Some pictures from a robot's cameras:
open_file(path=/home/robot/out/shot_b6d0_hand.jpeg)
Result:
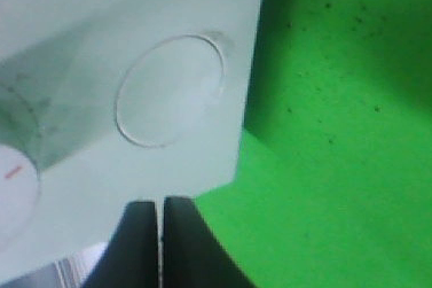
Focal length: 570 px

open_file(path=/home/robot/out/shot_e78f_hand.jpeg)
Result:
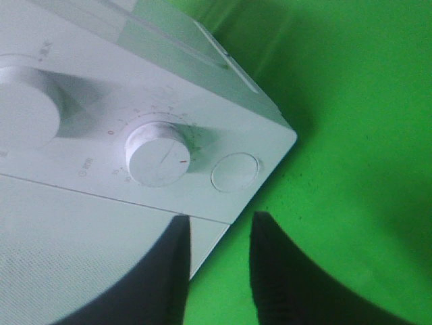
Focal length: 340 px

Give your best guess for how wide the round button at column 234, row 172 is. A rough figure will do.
3 centimeters
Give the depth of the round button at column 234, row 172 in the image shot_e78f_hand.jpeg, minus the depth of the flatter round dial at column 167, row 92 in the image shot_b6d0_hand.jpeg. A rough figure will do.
9 centimeters
